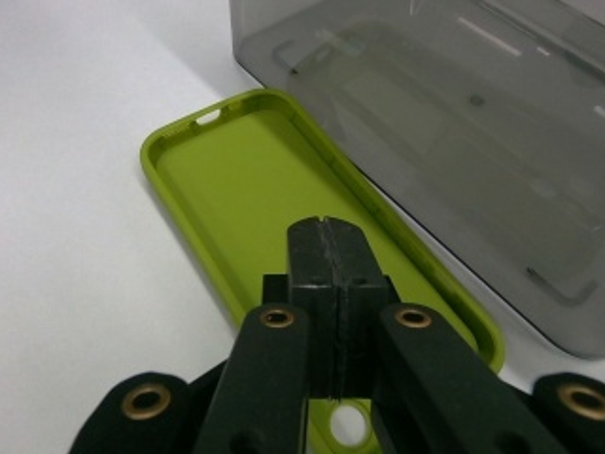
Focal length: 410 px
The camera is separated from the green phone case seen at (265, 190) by 17.7 centimetres.
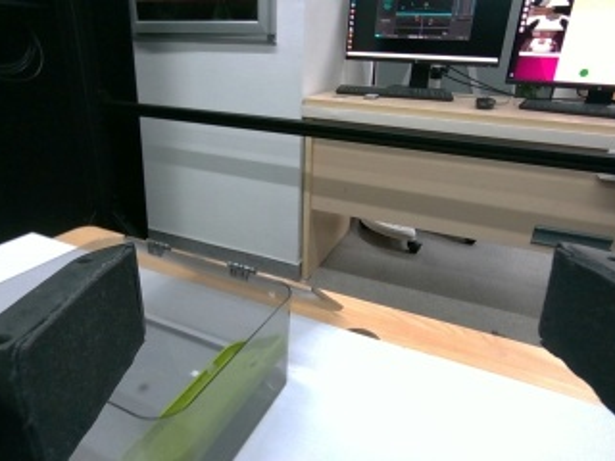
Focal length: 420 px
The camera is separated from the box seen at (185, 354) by 42.2 centimetres.
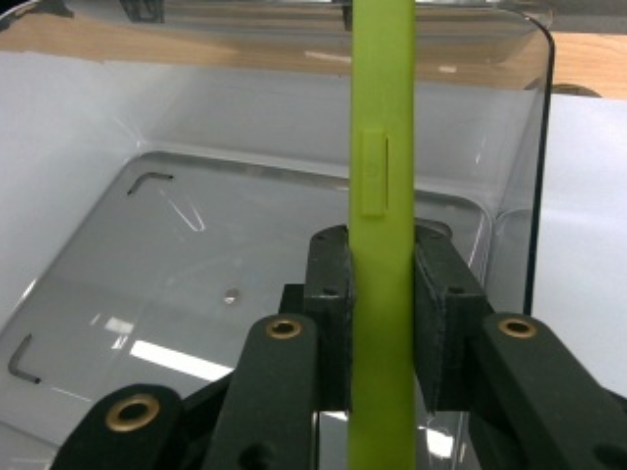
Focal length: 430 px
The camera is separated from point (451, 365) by 6.5 centimetres.
